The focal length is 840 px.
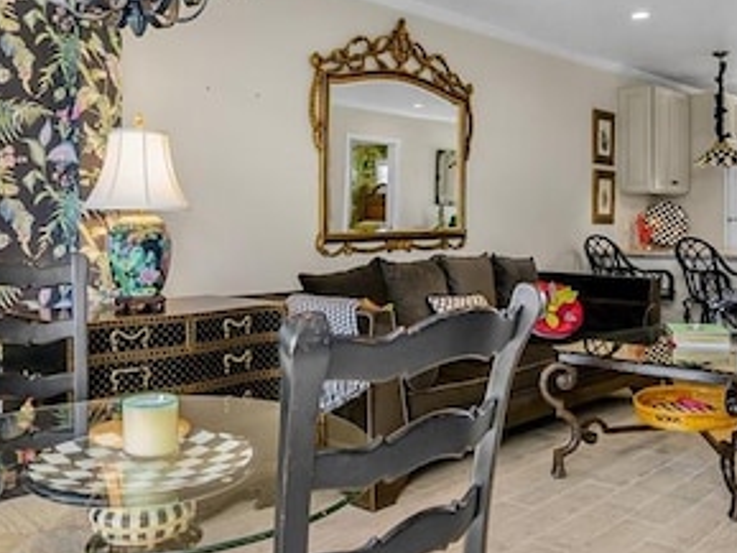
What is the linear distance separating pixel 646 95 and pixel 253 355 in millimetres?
4984

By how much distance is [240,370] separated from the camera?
355cm

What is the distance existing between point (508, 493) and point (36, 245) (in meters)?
2.31

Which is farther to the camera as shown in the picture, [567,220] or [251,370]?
[567,220]

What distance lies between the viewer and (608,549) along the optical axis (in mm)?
3173

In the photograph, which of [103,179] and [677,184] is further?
[677,184]

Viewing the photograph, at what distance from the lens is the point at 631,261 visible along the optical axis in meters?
7.01

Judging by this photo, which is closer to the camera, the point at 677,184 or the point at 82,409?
the point at 82,409

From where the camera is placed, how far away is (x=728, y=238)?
794 cm

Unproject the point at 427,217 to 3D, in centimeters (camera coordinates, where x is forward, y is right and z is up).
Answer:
(538, 38, 38)

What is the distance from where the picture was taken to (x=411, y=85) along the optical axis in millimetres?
5241

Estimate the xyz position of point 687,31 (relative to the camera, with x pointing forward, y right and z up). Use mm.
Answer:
(5874, 2266, 1745)

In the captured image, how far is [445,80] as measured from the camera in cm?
546

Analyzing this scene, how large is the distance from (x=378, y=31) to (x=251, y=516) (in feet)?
12.9

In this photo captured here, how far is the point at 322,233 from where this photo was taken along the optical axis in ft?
15.5

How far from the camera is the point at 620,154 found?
7327 mm

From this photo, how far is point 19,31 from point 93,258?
1.00m

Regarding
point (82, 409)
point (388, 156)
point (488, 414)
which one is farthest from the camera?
point (388, 156)

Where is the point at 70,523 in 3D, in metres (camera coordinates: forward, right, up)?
(1.69, -0.59, -0.48)

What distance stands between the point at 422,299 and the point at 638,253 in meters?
3.10

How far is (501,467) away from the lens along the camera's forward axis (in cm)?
416

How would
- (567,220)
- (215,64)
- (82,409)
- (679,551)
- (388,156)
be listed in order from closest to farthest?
(82,409) < (679,551) < (215,64) < (388,156) < (567,220)

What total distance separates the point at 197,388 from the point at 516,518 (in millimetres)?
1389
